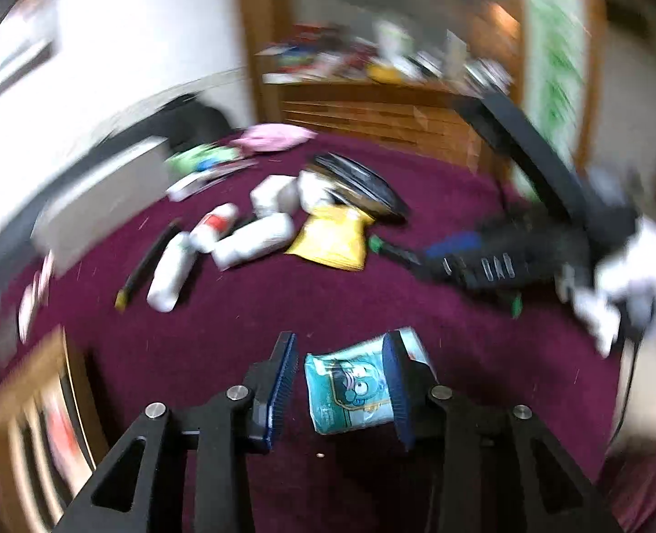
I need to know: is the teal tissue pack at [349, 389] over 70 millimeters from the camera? yes
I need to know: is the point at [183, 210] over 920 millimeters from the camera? no
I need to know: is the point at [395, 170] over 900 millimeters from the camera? no
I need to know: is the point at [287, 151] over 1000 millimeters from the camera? no
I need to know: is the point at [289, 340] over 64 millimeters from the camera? yes
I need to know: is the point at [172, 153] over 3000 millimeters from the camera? no
